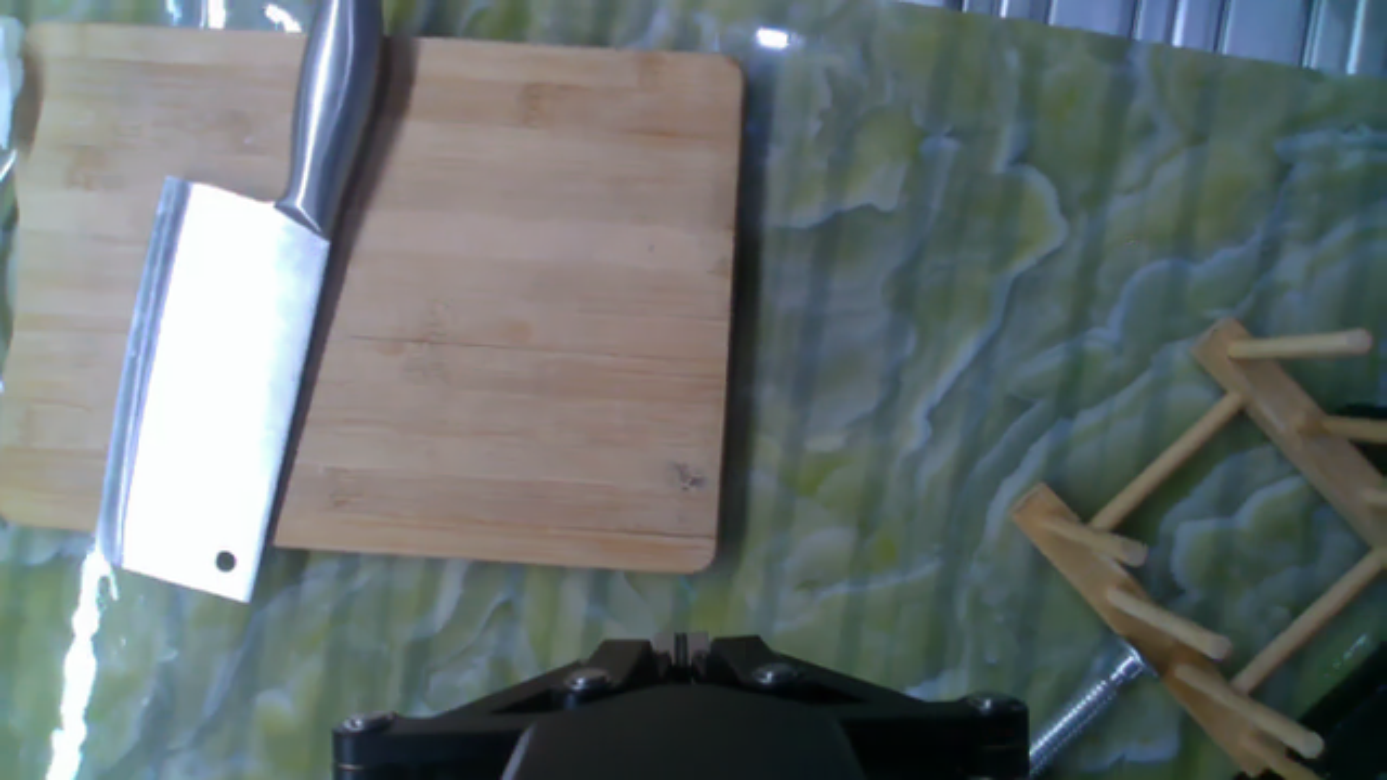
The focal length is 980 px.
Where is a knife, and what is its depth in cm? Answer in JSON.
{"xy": [239, 248], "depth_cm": 44.7}
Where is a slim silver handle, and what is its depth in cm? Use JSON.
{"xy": [339, 68], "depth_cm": 43.0}
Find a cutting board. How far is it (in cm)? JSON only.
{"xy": [512, 440], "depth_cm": 44.9}
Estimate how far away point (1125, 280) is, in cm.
45.2
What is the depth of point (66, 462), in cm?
45.8
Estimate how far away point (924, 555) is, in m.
0.459
